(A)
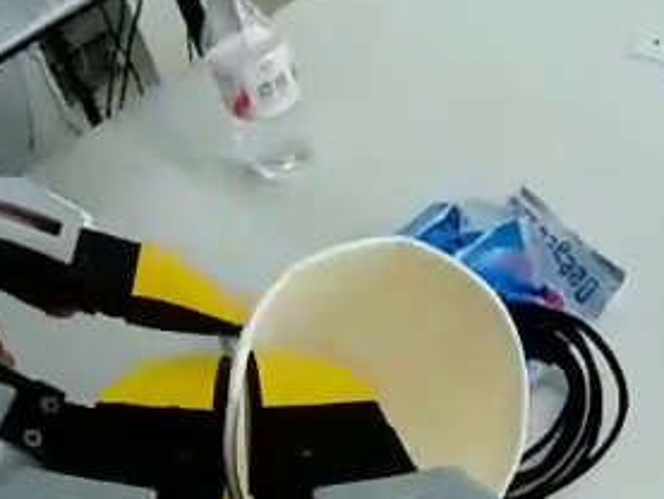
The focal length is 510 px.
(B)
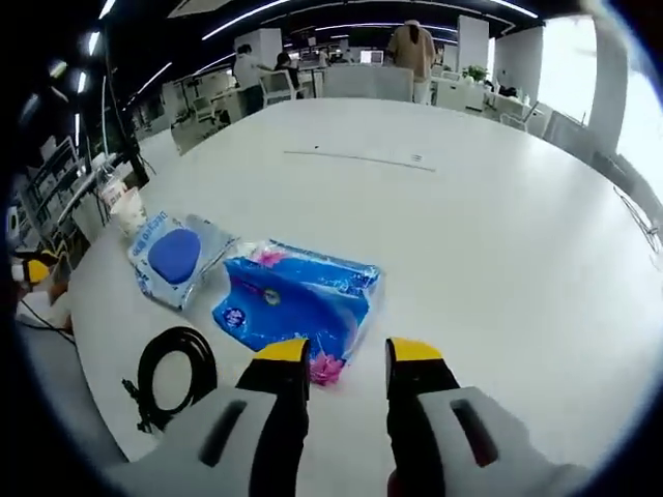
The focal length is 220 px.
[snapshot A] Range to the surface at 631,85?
approx. 39.4 centimeters
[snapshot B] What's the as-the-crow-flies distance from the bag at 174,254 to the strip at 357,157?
approx. 32.7 centimeters
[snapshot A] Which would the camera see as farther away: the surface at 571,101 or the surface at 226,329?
the surface at 571,101
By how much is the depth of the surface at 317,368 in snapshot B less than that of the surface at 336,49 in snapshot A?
39.8 centimeters
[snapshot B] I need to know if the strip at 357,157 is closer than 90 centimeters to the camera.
yes
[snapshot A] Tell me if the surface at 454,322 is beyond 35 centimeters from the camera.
no
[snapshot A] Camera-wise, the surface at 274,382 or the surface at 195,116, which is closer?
the surface at 274,382
